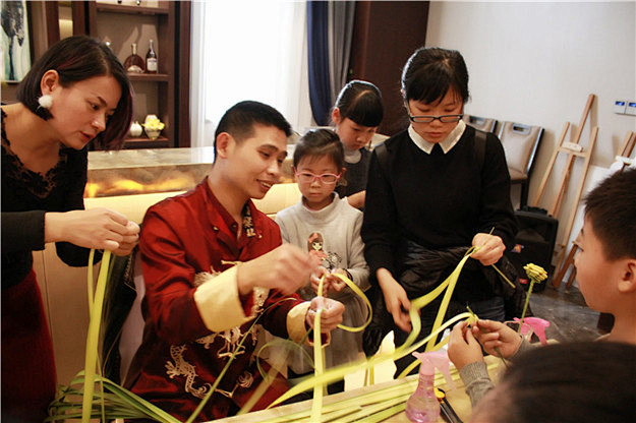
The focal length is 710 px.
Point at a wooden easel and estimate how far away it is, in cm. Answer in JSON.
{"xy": [566, 173], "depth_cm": 445.7}
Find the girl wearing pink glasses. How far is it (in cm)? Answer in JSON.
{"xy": [329, 241], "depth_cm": 216.6}
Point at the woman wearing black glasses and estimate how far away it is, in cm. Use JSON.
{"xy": [436, 200], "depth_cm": 196.2}
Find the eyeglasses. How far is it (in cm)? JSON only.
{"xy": [436, 117], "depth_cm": 190.3}
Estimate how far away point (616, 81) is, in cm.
418.0
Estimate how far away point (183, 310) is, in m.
1.557
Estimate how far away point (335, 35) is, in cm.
535.9
